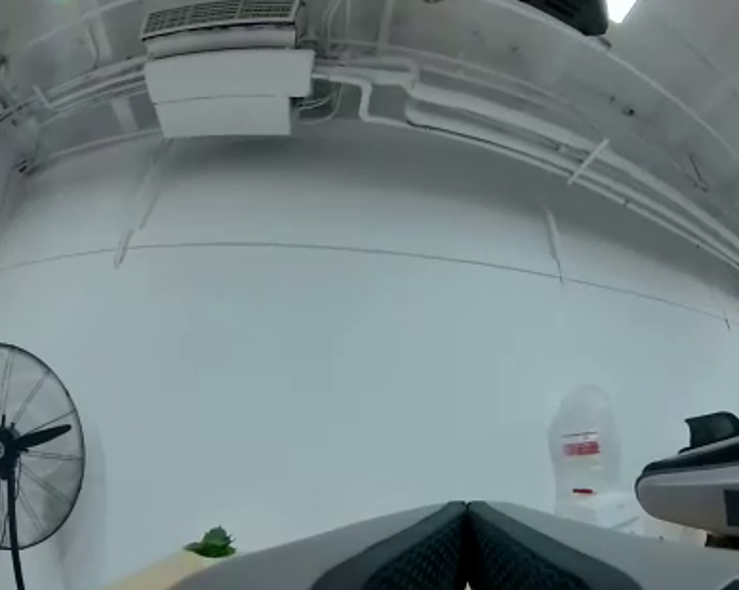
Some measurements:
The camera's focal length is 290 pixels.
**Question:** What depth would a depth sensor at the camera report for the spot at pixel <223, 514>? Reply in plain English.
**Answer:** The camera's distance to the spot at pixel <223, 514> comes out to 0.89 m.

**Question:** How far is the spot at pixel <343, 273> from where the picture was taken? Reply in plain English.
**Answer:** The camera sees the spot at pixel <343, 273> at a depth of 1.44 m.

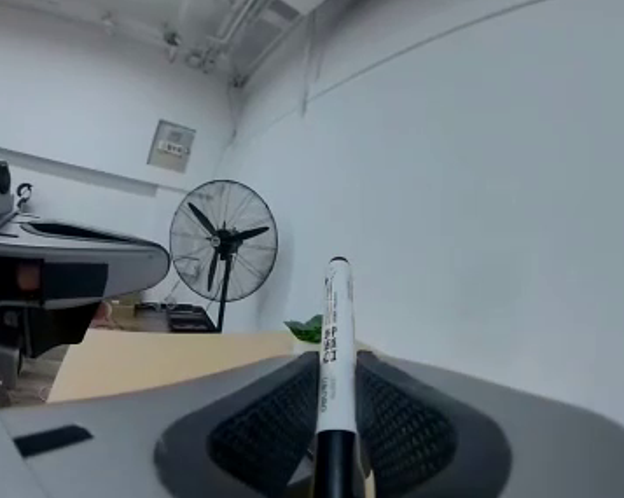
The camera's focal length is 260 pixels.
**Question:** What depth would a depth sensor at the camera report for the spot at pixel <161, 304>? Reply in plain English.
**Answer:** The camera's distance to the spot at pixel <161, 304> comes out to 2.87 m.

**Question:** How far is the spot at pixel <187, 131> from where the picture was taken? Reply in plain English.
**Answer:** The camera sees the spot at pixel <187, 131> at a depth of 2.76 m.

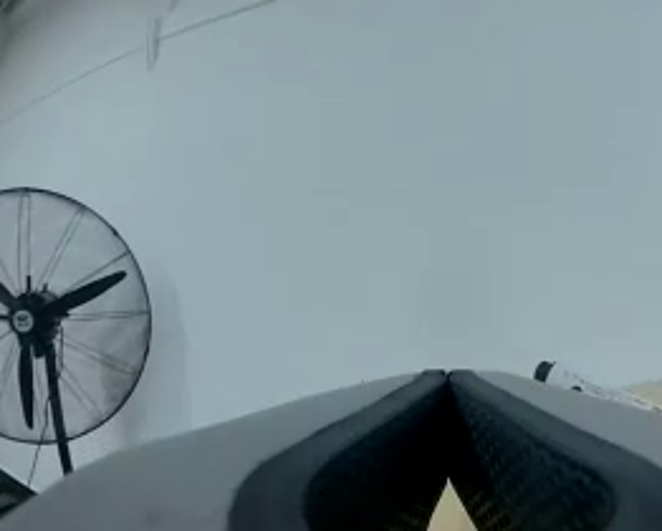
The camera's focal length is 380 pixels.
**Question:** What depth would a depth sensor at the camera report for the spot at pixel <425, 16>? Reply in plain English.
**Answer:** The camera's distance to the spot at pixel <425, 16> comes out to 0.96 m.

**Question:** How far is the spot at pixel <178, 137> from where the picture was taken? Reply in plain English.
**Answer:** The camera sees the spot at pixel <178, 137> at a depth of 1.31 m.

